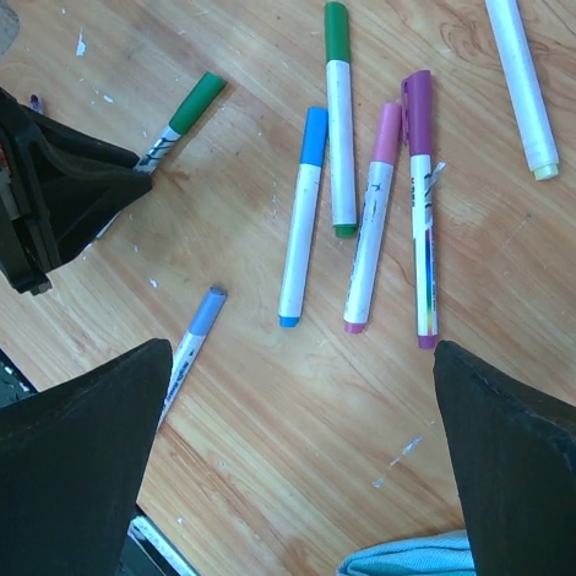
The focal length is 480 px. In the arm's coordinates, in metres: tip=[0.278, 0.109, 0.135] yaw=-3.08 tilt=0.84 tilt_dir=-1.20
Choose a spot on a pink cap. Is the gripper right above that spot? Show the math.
Pink cap: pixel (386, 144)
Going straight down, the gripper lands at: (380, 310)
Gap right in the image ≈ 0.004 m
Gap up in the image ≈ 0.089 m
Image right, in the arm's axes = (cos(yaw), sin(yaw)) = (cos(-3.08), sin(-3.08)) = (-0.998, -0.062)
Image up, in the arm's axes = (-sin(yaw), cos(yaw)) = (0.062, -0.998)
Move = gap right × image right + gap up × image up = 0.004 × (-0.998, -0.062) + 0.089 × (0.062, -0.998) = (0.002, -0.089) m
Target = tip + move = (0.278, 0.109) + (0.002, -0.089) = (0.280, 0.020) m
Distance to move = √(0.002² + (-0.089)²) = 0.089 m
Lined up (within 0.02 m)? 0.089 ≥ 0.02, so no
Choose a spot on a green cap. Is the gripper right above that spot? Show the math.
Green cap: pixel (211, 85)
Going straight down, the gripper lands at: (380, 310)
Gap right in the image ≈ -0.100 m
Gap up in the image ≈ 0.130 m
Image right, in the arm's axes = (cos(yaw), sin(yaw)) = (cos(-3.08), sin(-3.08)) = (-0.998, -0.062)
Image up, in the arm's axes = (-sin(yaw), cos(yaw)) = (0.062, -0.998)
Move = gap right × image right + gap up × image up = -0.100 × (-0.998, -0.062) + 0.130 × (0.062, -0.998) = (0.108, -0.124) m
Target = tip + move = (0.278, 0.109) + (0.108, -0.124) = (0.386, -0.015) m
Distance to move = √(0.108² + (-0.124)²) = 0.164 m
Lined up (within 0.02 m)? 0.164 ≥ 0.02, so no
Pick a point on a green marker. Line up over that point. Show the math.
Green marker: pixel (337, 17)
Going straight down, the gripper lands at: (380, 310)
Gap right in the image ≈ -0.021 m
Gap up in the image ≈ 0.156 m
Image right, in the arm's axes = (cos(yaw), sin(yaw)) = (cos(-3.08), sin(-3.08)) = (-0.998, -0.062)
Image up, in the arm's axes = (-sin(yaw), cos(yaw)) = (0.062, -0.998)
Move = gap right × image right + gap up × image up = -0.021 × (-0.998, -0.062) + 0.156 × (0.062, -0.998) = (0.031, -0.154) m
Target = tip + move = (0.278, 0.109) + (0.031, -0.154) = (0.309, -0.045) m
Distance to move = √(0.031² + (-0.154)²) = 0.157 m
Already lined up (within 0.02 m)? 0.157 ≥ 0.02, so no
